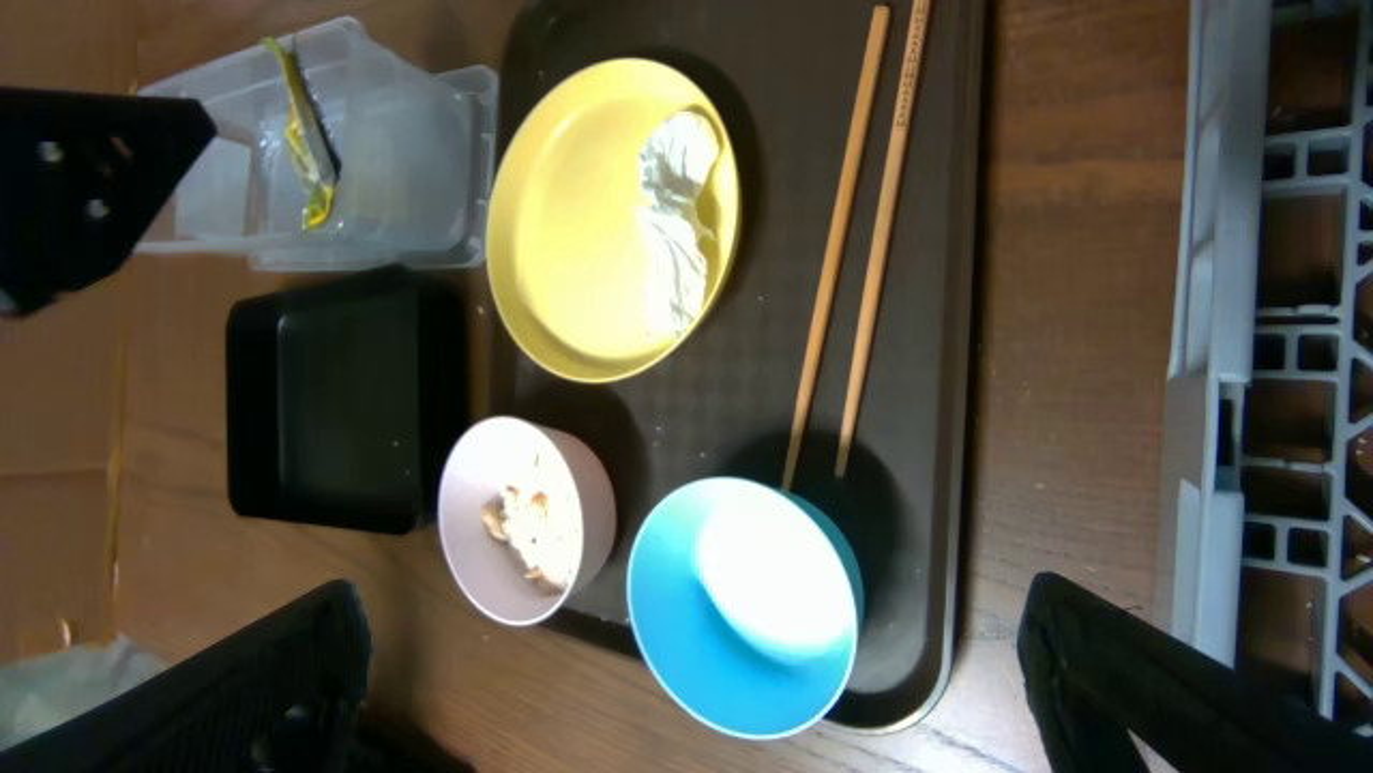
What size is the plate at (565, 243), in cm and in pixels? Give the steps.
Actual span ≈ 18.2 cm
Edge pixels: (613, 61), (613, 378)
Span in pixels = 378 - 61 = 317 px
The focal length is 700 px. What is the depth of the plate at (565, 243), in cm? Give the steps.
Depth = focal length × actual span / span in pixels = 700 × 18.2 / 317 = 40.2 cm
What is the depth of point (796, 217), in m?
0.352
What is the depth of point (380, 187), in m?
0.424
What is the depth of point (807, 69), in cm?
34.9
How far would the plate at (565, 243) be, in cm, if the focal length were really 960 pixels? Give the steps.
Depth = focal length × actual span / span in pixels = 960 × 18.2 / 317 = 55.1 cm
